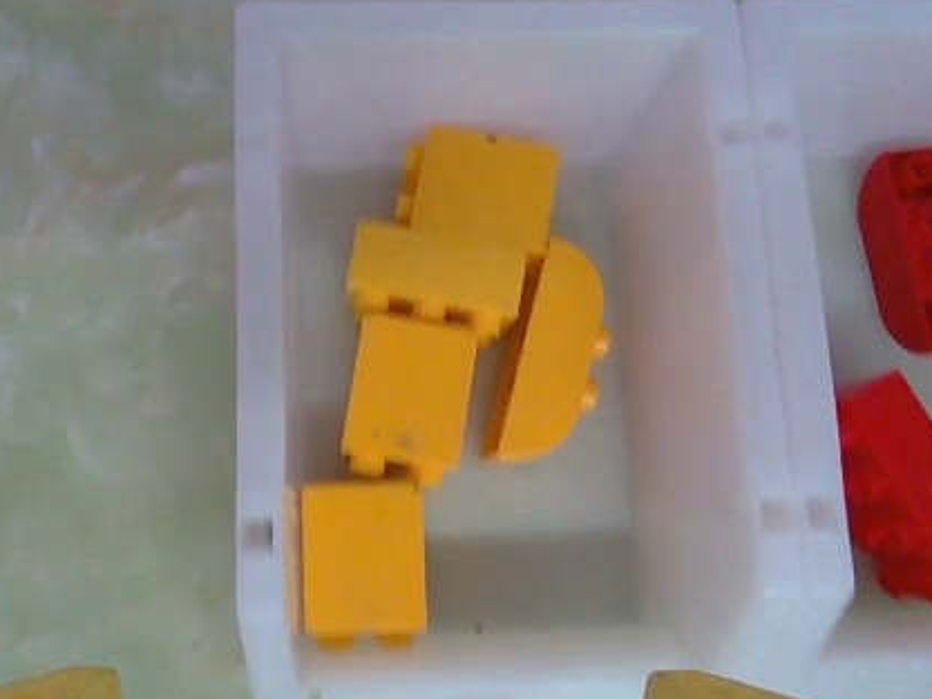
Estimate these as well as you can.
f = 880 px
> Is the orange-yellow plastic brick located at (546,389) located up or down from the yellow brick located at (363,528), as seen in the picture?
Up.
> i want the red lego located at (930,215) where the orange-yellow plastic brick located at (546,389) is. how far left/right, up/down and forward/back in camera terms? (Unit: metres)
0.120 m to the left; 0.052 m down; 0.022 m back.
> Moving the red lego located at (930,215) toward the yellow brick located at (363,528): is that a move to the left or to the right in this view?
Left.
